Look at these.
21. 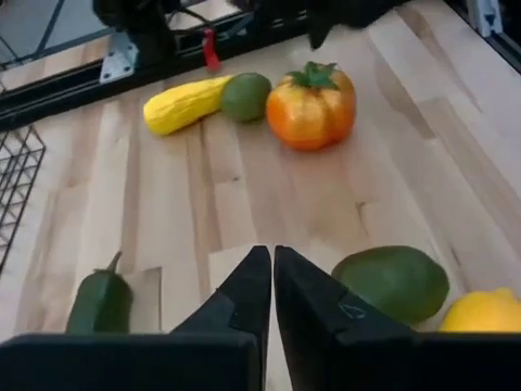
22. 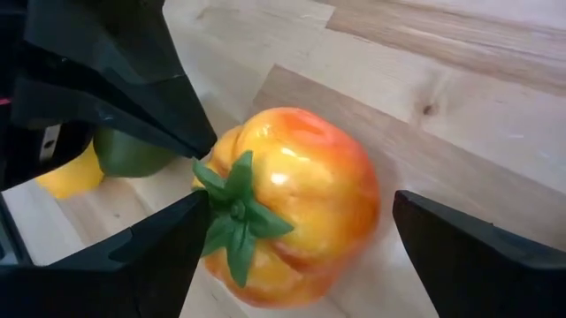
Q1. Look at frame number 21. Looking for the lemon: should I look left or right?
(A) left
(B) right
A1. (B)

